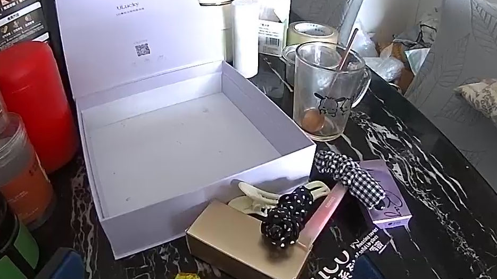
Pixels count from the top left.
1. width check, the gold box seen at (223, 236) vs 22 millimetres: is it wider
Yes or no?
yes
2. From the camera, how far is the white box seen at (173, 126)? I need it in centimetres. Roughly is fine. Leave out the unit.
44
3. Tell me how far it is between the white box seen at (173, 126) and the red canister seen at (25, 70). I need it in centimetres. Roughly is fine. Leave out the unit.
21
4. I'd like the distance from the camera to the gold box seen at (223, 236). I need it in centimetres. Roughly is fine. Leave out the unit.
27
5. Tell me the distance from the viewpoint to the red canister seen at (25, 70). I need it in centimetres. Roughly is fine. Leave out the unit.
30
